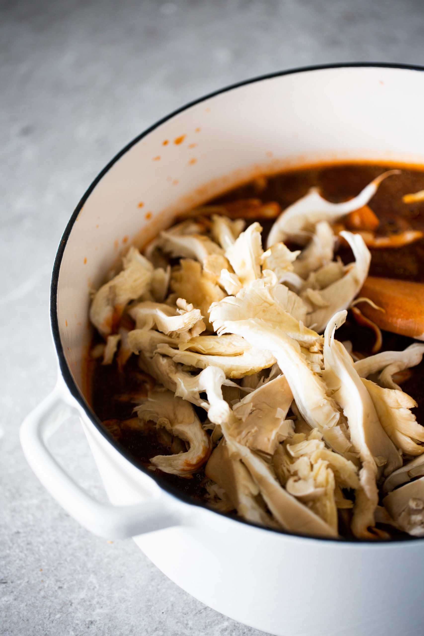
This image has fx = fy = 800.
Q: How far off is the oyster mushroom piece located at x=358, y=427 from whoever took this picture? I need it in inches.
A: 17.2 inches.
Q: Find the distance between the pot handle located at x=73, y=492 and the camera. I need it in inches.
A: Its depth is about 15.0 inches.
